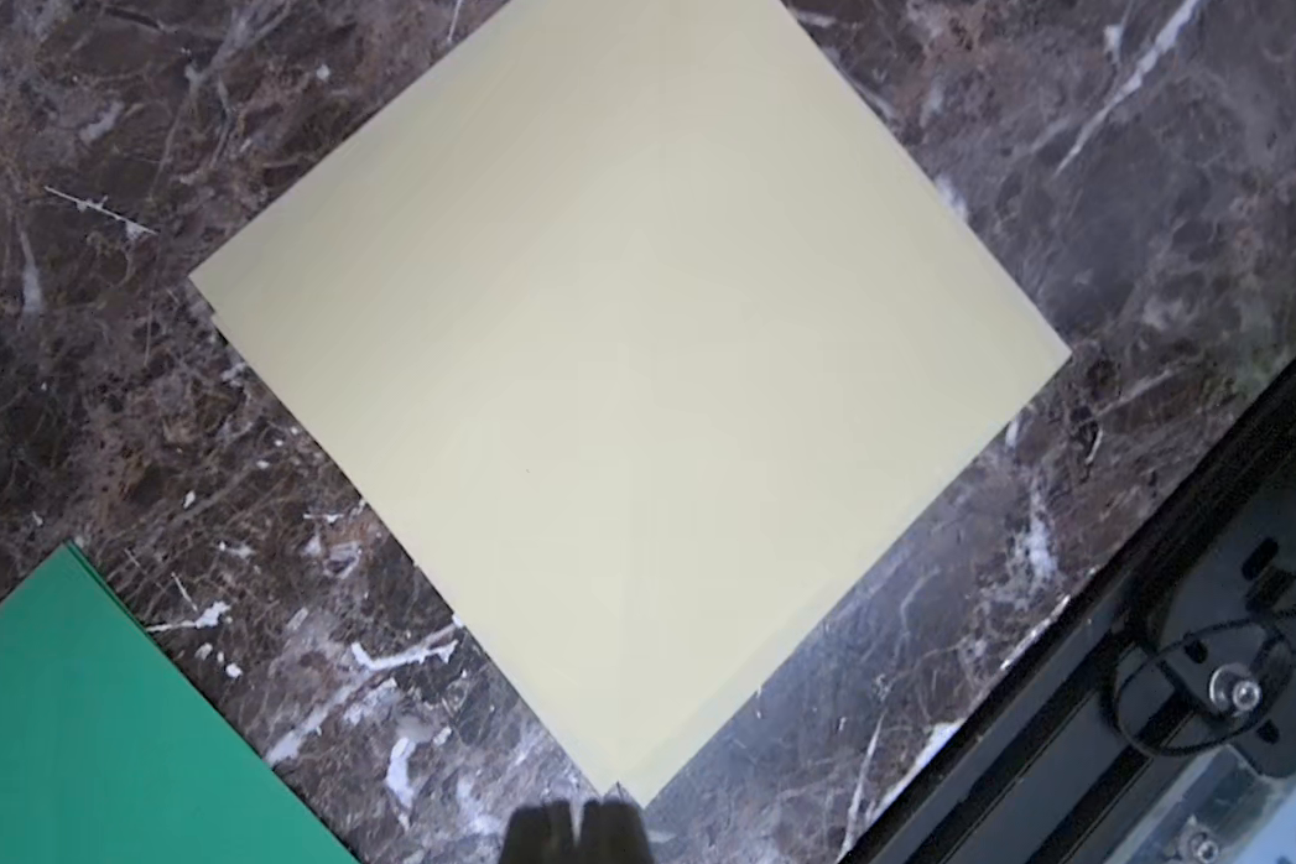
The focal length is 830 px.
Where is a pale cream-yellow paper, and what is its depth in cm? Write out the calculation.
Position in the image: (624, 312)
Edge pixels: (428, 73), (849, 585)
Apparent size = √((849 − 428)² + (585 − 73)²) = 663 px
Actual size ≈ 20.4 cm
Distance from the camera = focal length × actual size ÷ apparent size = 830 × 20.4 ÷ 663 = 25.5 cm
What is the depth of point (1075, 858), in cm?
27.2
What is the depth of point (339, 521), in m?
0.26
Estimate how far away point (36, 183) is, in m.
0.25
